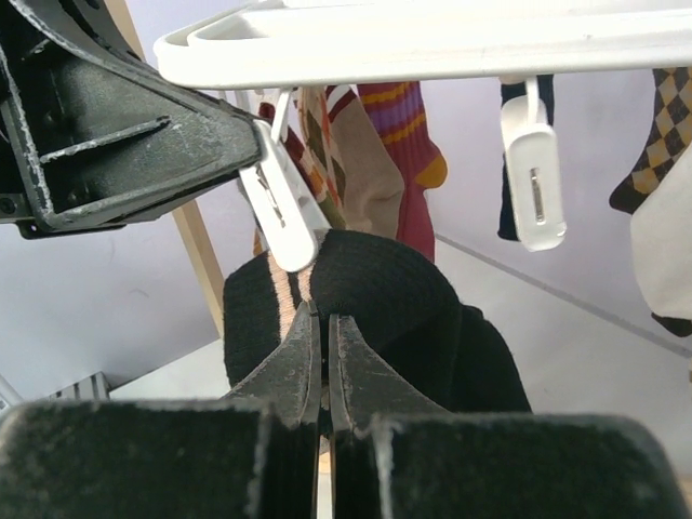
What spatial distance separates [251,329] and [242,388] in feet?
0.237

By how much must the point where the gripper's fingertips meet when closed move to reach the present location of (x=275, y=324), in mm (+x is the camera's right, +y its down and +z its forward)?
(-17, 4, 0)

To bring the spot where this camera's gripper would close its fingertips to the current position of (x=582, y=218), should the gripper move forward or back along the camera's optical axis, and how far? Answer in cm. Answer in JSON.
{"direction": "forward", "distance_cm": 56.4}

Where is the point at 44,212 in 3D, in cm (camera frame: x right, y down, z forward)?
(-10.4, -1.6, 15.6)

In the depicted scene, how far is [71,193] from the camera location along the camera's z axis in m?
0.161

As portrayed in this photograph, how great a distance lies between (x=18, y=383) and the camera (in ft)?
2.505

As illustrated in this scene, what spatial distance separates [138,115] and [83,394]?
0.784 m

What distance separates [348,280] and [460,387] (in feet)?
0.197

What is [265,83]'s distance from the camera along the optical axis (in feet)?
0.478

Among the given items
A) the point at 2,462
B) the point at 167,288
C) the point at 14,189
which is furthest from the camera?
the point at 167,288

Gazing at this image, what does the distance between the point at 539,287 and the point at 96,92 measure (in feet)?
2.572

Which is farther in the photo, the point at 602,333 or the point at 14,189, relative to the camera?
the point at 602,333

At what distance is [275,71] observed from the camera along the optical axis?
0.143m

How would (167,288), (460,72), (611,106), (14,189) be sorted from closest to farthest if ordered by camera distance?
(460,72), (14,189), (611,106), (167,288)

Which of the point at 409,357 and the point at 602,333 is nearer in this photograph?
the point at 409,357

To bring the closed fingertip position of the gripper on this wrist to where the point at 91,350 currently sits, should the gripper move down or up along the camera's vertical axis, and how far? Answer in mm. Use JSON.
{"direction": "down", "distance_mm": 144}

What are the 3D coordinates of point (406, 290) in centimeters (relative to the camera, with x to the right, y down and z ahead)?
(1.8, 1.0, 14.5)

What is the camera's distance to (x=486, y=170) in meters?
0.855

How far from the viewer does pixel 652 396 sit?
0.585 meters

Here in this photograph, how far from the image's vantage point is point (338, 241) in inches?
5.93

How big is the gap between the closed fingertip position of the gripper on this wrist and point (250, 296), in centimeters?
2.7

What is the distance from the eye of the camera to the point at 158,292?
82.7 cm

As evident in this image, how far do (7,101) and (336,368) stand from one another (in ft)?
0.495

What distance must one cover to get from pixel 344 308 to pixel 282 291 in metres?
0.024

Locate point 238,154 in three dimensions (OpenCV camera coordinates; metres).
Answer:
(-0.035, -0.034, 0.149)

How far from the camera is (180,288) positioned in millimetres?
844
